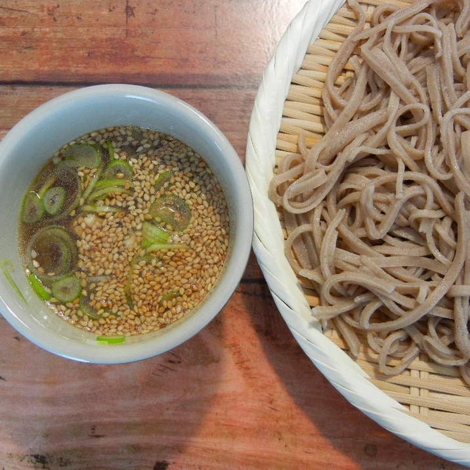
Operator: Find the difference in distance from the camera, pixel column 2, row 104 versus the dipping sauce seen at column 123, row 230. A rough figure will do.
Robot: Subtracting the depth of the dipping sauce seen at column 123, row 230 from that of pixel column 2, row 104 gives 4 cm.
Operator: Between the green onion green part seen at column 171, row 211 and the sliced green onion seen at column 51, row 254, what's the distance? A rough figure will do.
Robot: The green onion green part seen at column 171, row 211 and the sliced green onion seen at column 51, row 254 sit about 4 cm from each other.
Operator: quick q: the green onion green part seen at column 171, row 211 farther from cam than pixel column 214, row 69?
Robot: nope
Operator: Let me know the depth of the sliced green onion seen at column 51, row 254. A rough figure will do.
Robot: The camera is separated from the sliced green onion seen at column 51, row 254 by 22 cm.
